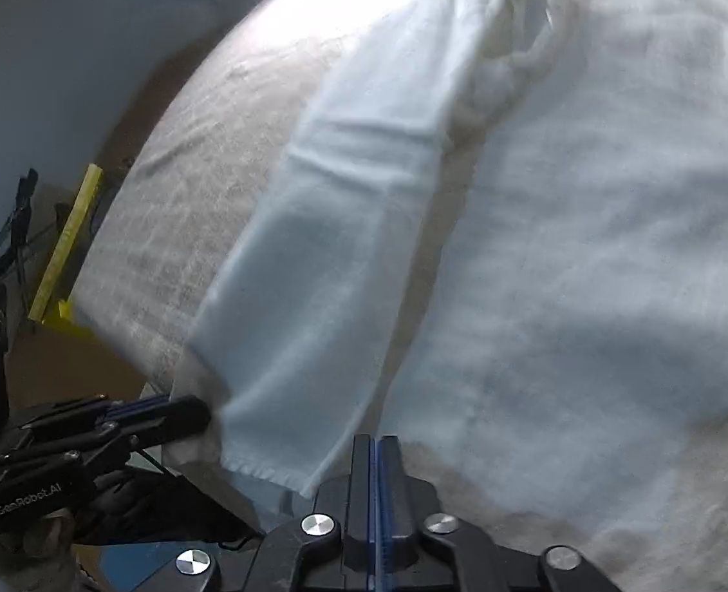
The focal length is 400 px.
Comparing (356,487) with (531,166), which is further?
(531,166)

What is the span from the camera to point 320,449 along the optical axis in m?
0.136

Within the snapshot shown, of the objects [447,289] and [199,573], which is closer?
[199,573]

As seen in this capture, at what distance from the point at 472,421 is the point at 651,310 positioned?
67mm

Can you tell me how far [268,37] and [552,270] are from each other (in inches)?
17.40

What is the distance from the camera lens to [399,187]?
0.480 ft

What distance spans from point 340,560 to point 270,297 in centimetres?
11.5

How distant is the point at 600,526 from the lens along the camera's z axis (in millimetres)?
80

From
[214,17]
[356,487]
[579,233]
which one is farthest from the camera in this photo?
[214,17]

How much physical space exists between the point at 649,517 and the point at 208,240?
0.270 meters

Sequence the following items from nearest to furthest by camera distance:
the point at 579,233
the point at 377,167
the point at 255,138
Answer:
1. the point at 579,233
2. the point at 377,167
3. the point at 255,138

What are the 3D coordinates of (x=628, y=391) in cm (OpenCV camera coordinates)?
(7.5, 2.5, 9.1)

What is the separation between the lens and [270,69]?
0.324 metres

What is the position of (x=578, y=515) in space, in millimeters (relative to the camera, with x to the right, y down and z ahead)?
(60, 59, 85)

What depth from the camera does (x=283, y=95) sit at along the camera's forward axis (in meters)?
0.279

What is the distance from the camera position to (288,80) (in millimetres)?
288

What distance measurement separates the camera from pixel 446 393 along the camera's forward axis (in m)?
0.122

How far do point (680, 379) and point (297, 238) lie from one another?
5.87 inches

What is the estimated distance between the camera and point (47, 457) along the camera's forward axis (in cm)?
13.0

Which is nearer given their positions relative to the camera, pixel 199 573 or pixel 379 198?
pixel 199 573

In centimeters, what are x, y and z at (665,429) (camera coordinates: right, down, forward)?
(8.4, 3.4, 8.1)

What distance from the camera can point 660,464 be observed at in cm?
7.8

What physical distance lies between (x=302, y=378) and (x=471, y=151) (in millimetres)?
115
